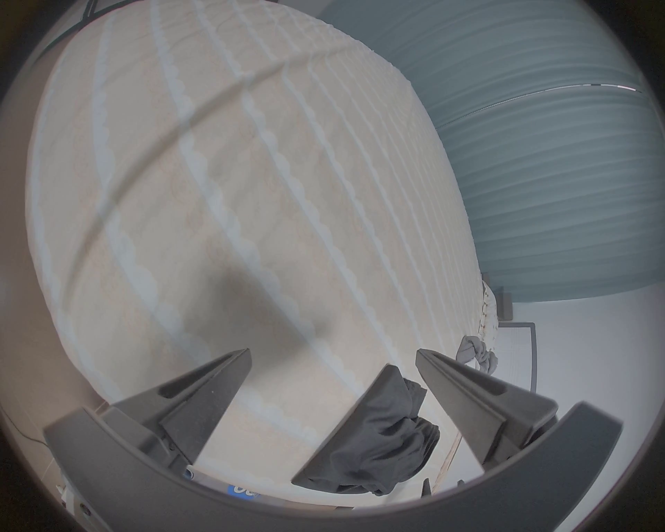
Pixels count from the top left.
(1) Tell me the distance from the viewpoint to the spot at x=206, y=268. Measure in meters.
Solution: 0.11
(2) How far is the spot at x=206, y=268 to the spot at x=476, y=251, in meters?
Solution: 1.83
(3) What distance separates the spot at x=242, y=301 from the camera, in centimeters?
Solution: 13
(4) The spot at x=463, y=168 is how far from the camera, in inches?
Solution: 42
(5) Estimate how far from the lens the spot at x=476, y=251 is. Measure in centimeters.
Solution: 132
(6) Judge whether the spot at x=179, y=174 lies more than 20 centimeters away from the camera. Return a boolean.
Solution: False
